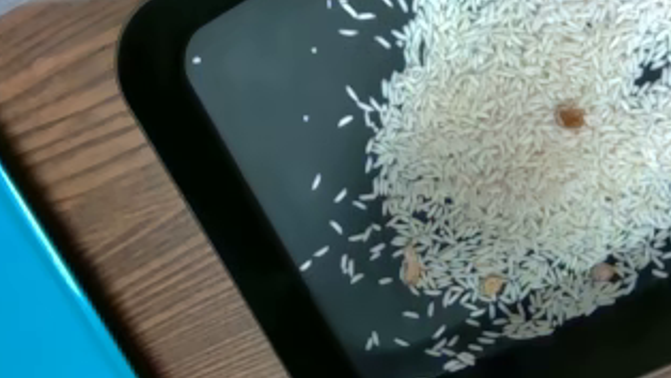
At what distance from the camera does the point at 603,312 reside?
0.274 metres

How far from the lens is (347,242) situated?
275mm

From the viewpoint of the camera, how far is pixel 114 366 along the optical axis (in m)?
0.293

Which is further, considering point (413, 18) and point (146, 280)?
point (146, 280)

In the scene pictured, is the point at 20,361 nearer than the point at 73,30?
No

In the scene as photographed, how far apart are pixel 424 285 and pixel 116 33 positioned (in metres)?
0.153

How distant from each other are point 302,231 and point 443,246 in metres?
0.056

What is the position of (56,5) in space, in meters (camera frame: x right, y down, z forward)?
(-0.105, -0.069, 0.265)

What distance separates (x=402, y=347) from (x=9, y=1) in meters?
0.191

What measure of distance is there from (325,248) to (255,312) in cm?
3.7

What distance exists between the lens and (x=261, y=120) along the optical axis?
0.876ft

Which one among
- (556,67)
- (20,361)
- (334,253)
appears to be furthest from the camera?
(20,361)

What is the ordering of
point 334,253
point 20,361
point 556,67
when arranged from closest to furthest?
1. point 556,67
2. point 334,253
3. point 20,361

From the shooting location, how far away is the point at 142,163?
276 mm

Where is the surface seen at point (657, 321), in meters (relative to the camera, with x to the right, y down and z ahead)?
(0.125, 0.051, 0.265)

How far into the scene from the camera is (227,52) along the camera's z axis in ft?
0.862

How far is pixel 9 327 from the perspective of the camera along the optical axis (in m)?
0.293

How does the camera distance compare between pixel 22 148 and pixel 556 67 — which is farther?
pixel 22 148

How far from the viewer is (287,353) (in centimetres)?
27.1

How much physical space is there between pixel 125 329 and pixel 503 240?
162mm

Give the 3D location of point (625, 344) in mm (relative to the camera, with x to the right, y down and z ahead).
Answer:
(112, 60, 264)

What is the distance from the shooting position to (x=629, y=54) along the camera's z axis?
252 mm

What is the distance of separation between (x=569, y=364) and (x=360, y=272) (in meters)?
0.090
